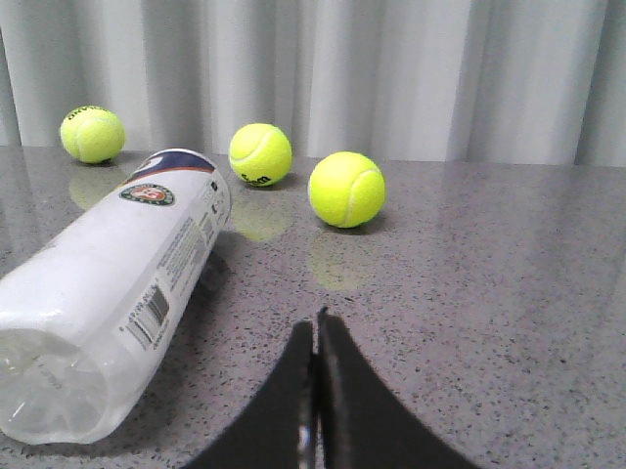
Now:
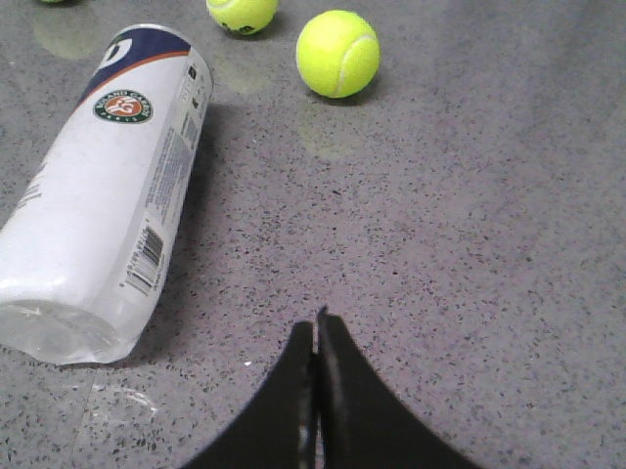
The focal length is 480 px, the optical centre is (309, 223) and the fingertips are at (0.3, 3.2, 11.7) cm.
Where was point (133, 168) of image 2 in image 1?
[151, 235]
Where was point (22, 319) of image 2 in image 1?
[2, 373]
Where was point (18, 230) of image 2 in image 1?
[25, 270]
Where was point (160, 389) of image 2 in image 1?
out of view
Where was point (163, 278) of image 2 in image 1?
[164, 345]
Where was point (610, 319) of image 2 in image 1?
out of view
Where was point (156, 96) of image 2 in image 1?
[179, 192]
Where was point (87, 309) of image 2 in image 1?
[80, 345]
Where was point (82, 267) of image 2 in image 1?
[84, 301]
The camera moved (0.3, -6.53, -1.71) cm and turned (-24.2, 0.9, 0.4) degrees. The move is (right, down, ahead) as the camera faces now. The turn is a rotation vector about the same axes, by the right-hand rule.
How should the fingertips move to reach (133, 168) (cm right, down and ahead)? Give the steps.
Match in image 1: (151, 235)
Lens distortion: small
Without the rotation = (151, 235) rotated by (24.2, -0.9, -0.4) degrees = (128, 22)
Shift in y = 22 - 168 = -146 px
Pixels from centre = 22 - 223 = -201 px
Depth = (focal length * move down - pixels from centre * move ahead) / shift = (480 * (-6.53) - (-201) * (-1.71)) / (-146) = (-3134.4 - 343.71) / (-146) = -3478.11 / (-146) = 23.8 cm
Right of the camera = (x - centre x) * depth / focal length = (133 - 309) * 23.8 / 480 = -8.7 cm
Down from the camera = (y - centre y) * depth / focal length = (168 - 223) * 23.8 / 480 = -2.7 cm
From the fingertips = (right, down, depth) - fingertips = (-8.7, -2.7, 23.8) - (0.3, 3.2, 11.7) = (-9.0, -5.9, 12.1) cm
Between the fingers? no
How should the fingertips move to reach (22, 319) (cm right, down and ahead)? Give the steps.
Match in image 1: (2, 373)
Lens distortion: small
Without the rotation = (2, 373) rotated by (24.2, -0.9, -0.4) degrees = (4, 168)
Shift in y = 168 - 319 = -151 px
Pixels from centre = 168 - 223 = -55 px
Depth = (focal length * move down - pixels from centre * move ahead) / shift = (480 * (-6.53) - (-55) * (-1.71)) / (-151) = (-3134.4 - 94.05) / (-151) = -3228.45 / (-151) = 21.4 cm
Right of the camera = (x - centre x) * depth / focal length = (22 - 309) * 21.4 / 480 = -12.8 cm
Down from the camera = (y - centre y) * depth / focal length = (319 - 223) * 21.4 / 480 = 4.3 cm
From the fingertips = (right, down, depth) - fingertips = (-12.8, 4.3, 21.4) - (0.3, 3.2, 11.7) = (-13.1, 1.1, 9.7) cm
Between the fingers? no
